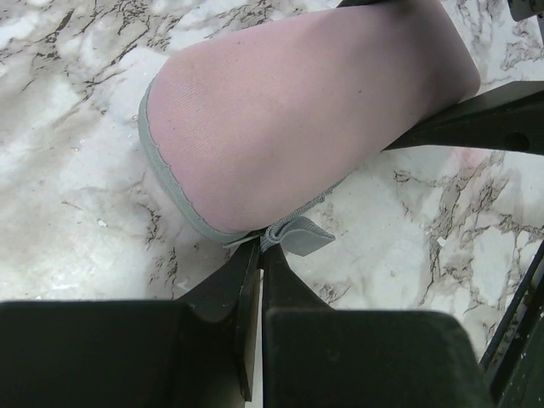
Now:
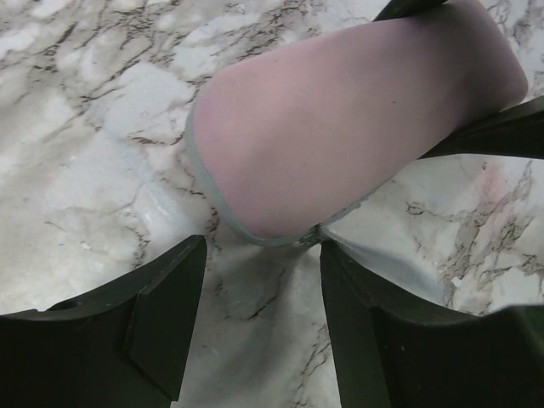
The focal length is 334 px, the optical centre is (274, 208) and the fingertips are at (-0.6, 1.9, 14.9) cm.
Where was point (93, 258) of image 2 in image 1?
[109, 234]
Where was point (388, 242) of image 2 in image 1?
[378, 208]
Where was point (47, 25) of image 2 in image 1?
[45, 12]
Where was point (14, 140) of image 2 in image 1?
[24, 126]
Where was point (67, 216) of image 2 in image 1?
[82, 196]
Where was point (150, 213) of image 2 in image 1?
[158, 190]
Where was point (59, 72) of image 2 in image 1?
[61, 59]
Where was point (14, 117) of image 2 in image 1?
[22, 104]
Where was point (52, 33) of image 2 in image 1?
[50, 20]
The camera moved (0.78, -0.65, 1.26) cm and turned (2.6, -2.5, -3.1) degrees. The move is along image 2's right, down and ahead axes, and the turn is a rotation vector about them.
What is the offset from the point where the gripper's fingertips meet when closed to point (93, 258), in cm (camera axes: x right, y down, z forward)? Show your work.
Same point in image 1: (109, 234)
Lens distortion: small
Corrected for the turn = (109, 234) rotated by (-2.6, 2.5, 3.1) degrees = (125, 240)
Disparity in x = 125 - 93 = 32 px
Pixels from centre = 125 - 274 = -149 px
Depth = (focal length × move right - pixels from centre × move ahead) / disparity = (334 × 0.78 - (-149) × 1.26) / 32 = (260.52 - (-187.74)) / 32 = 448.26 / 32 = 14.0 cm
Right of the camera ≈ -7.7 cm
Down from the camera ≈ 2.2 cm
Offset = (right, down, depth) - fingertips = (-7.7, 2.2, 14.0) - (-0.6, 1.9, 14.9) = (-7.1, 0.3, -0.9) cm
Is that point where the fingertips would close? no
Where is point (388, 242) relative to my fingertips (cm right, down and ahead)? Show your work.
Same point in image 1: (378, 208)
Lens distortion: small
Corrected for the turn = (378, 208) rotated by (-2.6, 2.5, 3.1) degrees = (394, 229)
Disparity in y = 229 - 242 = -13 px
Pixels from centre = 229 - 208 = 21 px
Depth = (focal length × move down - pixels from centre × move ahead) / disparity = (334 × (-0.65) - 21 × 1.26) / (-13) = (-217.1 - 26.46) / (-13) = -243.56 / (-13) = 18.7 cm
Right of the camera = (x - centre x) × depth / focal length = (388 - 274) × 18.7 / 334 = 6.4 cm
Down from the camera = (y - centre y) × depth / focal length = (242 - 208) × 18.7 / 334 = 1.9 cm
Offset = (right, down, depth) - fingertips = (6.4, 1.9, 18.7) - (-0.6, 1.9, 14.9) = (7.0, 0.0, 3.8) cm
Is that point where the fingertips would close? no
